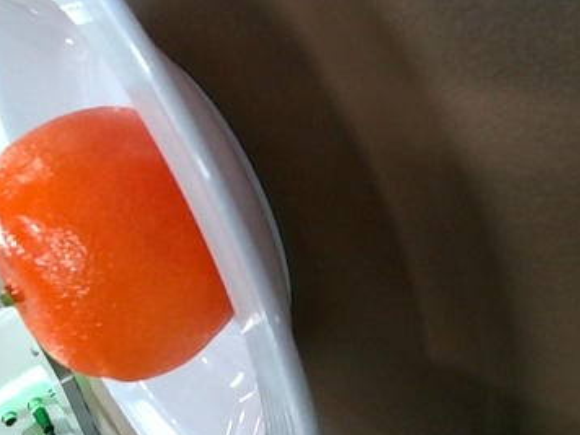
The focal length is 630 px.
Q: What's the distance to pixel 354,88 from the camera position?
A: The depth is 120 mm.
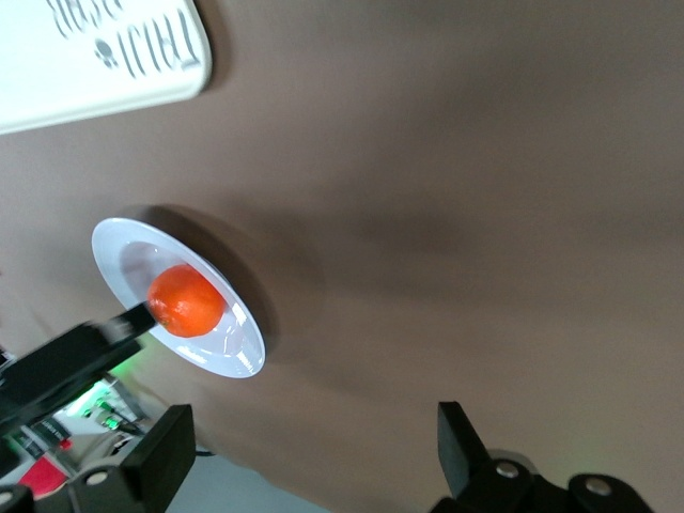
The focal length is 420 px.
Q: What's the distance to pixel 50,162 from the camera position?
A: The depth is 439 mm.
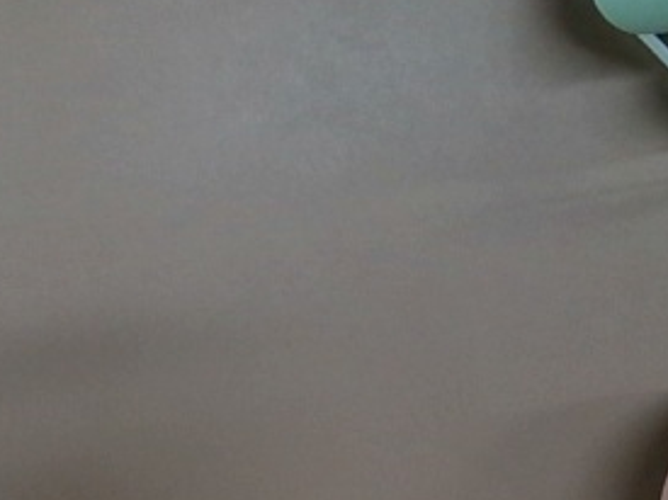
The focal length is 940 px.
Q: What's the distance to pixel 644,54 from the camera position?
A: The depth is 617 mm.
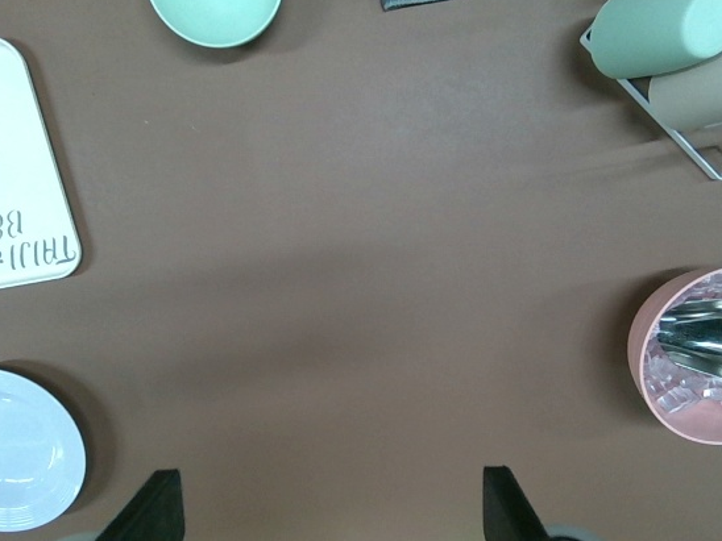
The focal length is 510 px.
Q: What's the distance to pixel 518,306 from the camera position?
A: The depth is 601 mm.
